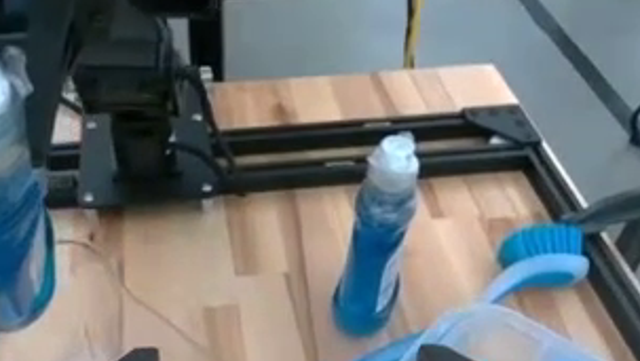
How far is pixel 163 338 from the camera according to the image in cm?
51.6

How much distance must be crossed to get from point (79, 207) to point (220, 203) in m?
0.130

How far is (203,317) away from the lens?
0.535 metres

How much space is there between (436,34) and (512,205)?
2.058m

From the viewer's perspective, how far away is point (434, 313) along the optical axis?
55.9cm

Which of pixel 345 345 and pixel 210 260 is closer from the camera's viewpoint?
pixel 345 345

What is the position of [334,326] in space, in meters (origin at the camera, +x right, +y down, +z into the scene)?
(0.011, 0.116, 0.540)

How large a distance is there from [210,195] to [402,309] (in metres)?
0.199

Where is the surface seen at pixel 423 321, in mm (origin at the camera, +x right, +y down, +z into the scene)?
(81, 114, 552)

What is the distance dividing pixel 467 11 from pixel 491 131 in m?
2.165

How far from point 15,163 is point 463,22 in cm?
263.8

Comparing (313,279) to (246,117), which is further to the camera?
(246,117)

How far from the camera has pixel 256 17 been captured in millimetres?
2574

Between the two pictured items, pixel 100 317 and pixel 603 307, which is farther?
pixel 603 307

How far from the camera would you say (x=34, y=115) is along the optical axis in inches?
8.03

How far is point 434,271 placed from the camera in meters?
0.595

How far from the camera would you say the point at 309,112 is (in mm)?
742

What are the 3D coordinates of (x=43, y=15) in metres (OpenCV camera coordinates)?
(-0.087, -0.051, 0.212)

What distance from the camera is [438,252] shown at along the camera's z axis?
2.003 feet

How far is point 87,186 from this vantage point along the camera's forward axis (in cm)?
60.7

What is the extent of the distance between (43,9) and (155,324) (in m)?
0.358

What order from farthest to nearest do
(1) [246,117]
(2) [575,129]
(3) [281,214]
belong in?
(2) [575,129] > (1) [246,117] > (3) [281,214]

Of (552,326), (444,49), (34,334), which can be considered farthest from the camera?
(444,49)
